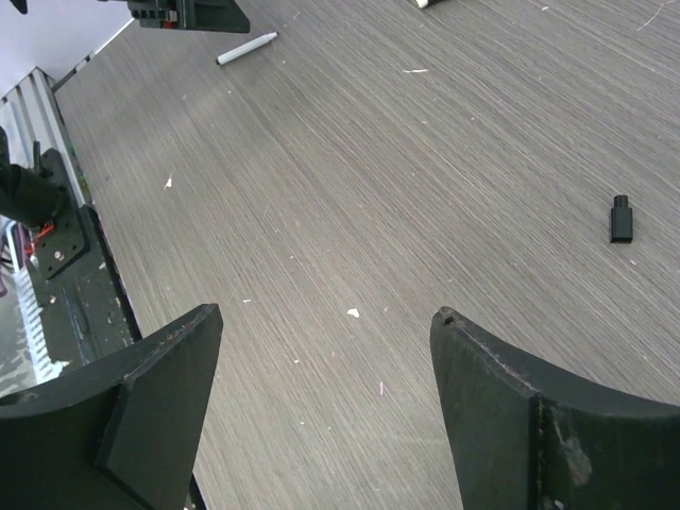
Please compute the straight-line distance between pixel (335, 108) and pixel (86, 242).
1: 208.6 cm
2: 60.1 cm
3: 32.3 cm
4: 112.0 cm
3
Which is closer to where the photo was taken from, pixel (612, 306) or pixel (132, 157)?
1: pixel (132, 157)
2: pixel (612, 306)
2
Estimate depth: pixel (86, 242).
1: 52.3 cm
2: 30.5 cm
1
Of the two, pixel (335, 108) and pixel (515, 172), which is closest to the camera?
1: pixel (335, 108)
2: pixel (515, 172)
2
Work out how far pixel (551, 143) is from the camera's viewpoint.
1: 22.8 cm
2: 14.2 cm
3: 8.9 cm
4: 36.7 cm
4
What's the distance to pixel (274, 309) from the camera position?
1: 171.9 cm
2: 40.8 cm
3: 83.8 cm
2
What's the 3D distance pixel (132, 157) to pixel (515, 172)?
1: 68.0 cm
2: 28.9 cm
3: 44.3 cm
3
